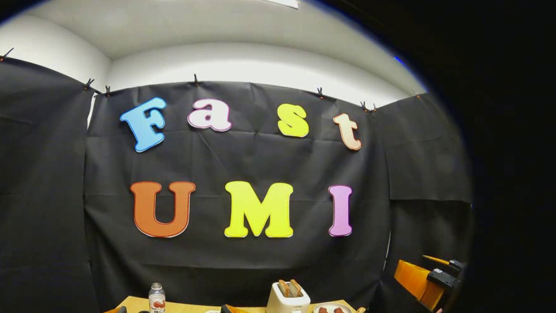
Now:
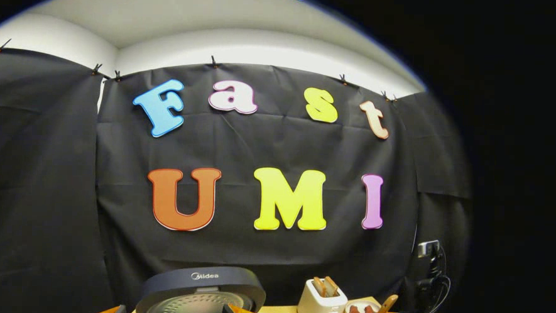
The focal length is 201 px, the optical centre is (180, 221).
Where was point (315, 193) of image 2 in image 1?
[283, 204]
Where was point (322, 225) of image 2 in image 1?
[289, 233]
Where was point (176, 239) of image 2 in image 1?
[155, 244]
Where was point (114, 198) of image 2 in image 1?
[99, 206]
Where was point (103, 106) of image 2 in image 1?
[93, 120]
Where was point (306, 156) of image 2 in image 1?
[275, 169]
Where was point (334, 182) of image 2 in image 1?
[302, 193]
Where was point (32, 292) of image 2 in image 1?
[24, 290]
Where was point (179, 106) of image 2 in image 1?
[161, 123]
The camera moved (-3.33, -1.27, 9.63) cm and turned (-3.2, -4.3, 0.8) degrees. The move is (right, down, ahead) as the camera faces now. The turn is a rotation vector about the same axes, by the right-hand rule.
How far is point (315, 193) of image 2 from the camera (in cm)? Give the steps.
Same point in image 1: (283, 204)
Lens distortion: too large to triangulate
Depth by eye ~ 70.9 cm
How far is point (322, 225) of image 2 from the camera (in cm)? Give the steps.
Same point in image 1: (289, 233)
Lens distortion: too large to triangulate
Depth by eye ~ 70.9 cm
